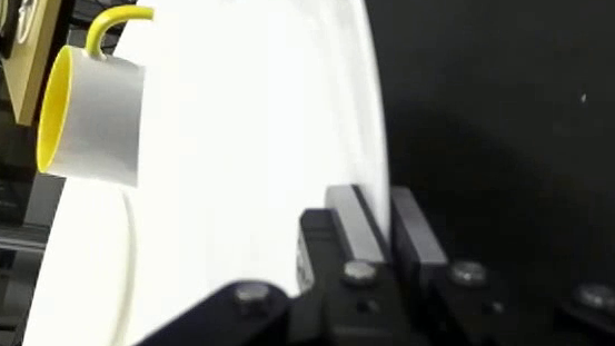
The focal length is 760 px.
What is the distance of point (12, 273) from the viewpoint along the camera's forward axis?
3986 millimetres

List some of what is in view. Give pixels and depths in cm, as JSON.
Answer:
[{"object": "plate", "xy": [288, 46], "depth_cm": 24.0}]

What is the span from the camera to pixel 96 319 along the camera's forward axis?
0.63 m

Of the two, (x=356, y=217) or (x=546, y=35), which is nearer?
(x=356, y=217)

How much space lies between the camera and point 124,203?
1.993 ft

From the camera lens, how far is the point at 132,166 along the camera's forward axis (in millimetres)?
462

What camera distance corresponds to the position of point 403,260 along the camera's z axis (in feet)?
0.47

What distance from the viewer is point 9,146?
400.3 cm

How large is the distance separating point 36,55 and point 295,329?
3.973ft

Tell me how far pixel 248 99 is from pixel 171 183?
0.197ft

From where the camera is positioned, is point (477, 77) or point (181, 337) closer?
point (181, 337)

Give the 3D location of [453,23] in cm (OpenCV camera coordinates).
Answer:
(5.3, -5.5, 28.6)

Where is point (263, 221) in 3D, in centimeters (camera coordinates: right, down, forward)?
(-1.5, 1.6, 25.2)

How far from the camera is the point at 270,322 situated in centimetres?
11.5

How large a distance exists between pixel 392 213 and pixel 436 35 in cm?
15.4

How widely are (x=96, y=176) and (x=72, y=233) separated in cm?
28.5

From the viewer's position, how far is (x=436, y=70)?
0.956 feet

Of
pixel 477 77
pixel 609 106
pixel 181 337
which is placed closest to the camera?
pixel 181 337
